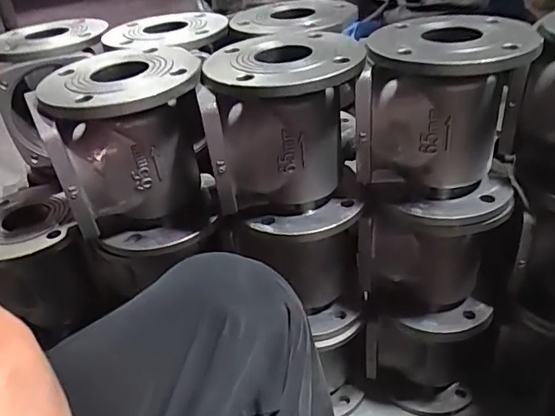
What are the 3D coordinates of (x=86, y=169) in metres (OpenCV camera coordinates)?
(-0.212, -0.043, 0.543)

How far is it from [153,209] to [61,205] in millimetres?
234

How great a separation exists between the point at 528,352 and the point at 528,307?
0.083 m

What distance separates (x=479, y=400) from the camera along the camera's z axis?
0.825 metres

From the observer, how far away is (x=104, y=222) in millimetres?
598

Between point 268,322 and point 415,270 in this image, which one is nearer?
point 268,322

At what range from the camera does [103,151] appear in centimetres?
53.0

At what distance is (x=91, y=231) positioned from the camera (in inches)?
22.65

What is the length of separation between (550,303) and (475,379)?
0.218 meters

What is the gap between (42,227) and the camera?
0.703 m

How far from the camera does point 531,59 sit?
1.810 ft

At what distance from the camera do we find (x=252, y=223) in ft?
2.039

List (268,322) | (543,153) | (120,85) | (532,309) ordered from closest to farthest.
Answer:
1. (268,322)
2. (120,85)
3. (543,153)
4. (532,309)

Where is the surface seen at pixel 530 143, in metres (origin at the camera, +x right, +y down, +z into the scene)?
(0.337, -0.087, 0.650)

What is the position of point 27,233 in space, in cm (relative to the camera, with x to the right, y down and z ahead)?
(-35.0, 3.5, 68.6)

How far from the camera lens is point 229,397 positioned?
1.243 ft

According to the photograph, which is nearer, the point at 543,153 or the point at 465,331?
the point at 543,153

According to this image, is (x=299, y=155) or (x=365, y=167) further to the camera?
(x=365, y=167)

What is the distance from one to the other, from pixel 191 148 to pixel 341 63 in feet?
0.753

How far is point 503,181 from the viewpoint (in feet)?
2.116

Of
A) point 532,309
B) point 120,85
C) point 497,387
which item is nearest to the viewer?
point 120,85

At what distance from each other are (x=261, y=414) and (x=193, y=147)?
386 mm

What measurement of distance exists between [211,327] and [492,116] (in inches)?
16.95
